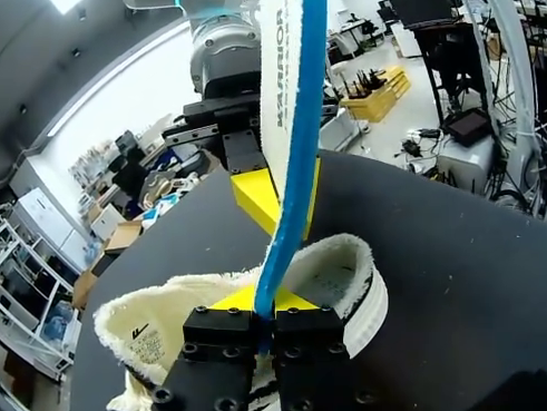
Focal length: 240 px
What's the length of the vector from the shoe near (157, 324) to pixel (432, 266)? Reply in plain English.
Estimated: 191 millimeters.

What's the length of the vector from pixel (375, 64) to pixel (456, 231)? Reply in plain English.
Estimated: 4561 millimeters.

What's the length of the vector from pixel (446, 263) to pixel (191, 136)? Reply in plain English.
Estimated: 218 millimeters.

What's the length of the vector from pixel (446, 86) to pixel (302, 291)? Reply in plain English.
Estimated: 1847 millimeters.

